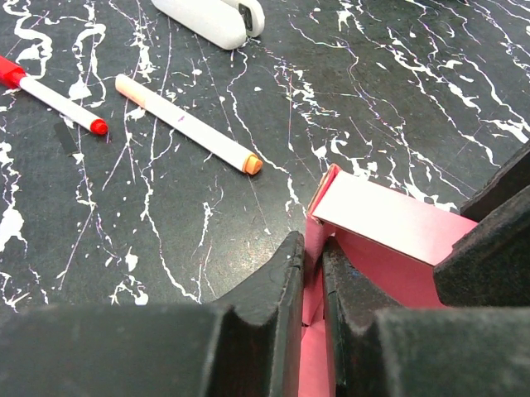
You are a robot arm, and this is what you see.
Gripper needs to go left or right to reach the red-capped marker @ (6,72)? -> left
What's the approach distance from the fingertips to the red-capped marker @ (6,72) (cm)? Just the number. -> 13.2
